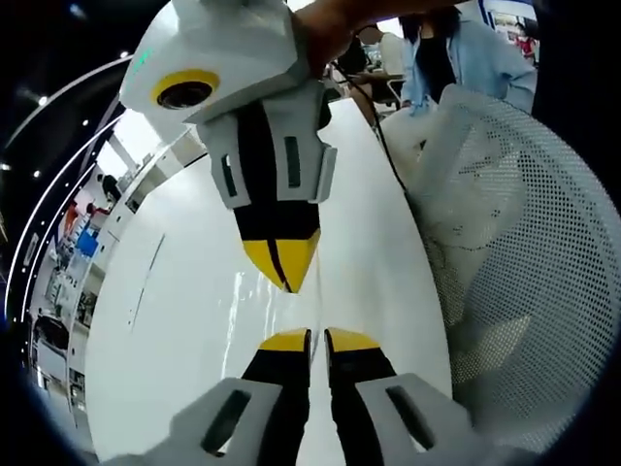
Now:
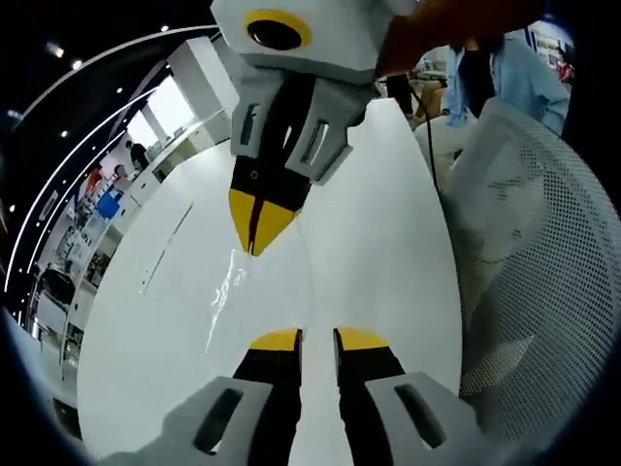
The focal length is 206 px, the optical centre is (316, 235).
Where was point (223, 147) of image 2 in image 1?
[192, 169]
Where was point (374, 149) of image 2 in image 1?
hidden
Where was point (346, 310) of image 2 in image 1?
[327, 323]
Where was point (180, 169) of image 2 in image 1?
[151, 198]
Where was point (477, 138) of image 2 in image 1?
[441, 125]
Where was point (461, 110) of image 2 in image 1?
[422, 99]
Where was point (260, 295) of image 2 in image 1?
[240, 319]
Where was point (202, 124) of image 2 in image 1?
[169, 148]
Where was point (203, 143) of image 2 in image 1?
[171, 167]
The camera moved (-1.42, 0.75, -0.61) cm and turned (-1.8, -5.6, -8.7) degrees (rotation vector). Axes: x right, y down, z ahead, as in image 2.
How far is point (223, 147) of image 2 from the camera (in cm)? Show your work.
In image 1: (192, 169)
Lens distortion: too large to triangulate
Estimated depth ≈ 78.4 cm
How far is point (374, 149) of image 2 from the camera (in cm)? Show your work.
In image 1: hidden, so can't triangulate
Estimated depth ≈ 37.4 cm
